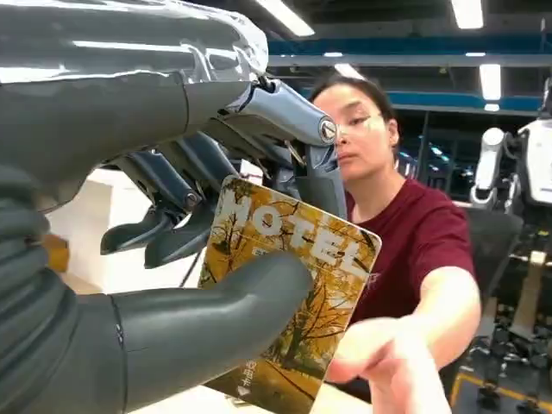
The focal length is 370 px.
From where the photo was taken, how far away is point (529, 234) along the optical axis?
5.249 feet

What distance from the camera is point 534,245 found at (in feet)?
5.239

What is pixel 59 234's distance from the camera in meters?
0.786

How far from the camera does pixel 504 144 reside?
5.387 feet

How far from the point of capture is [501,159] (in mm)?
1687

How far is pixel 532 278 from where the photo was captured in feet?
5.490

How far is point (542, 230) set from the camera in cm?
156.2
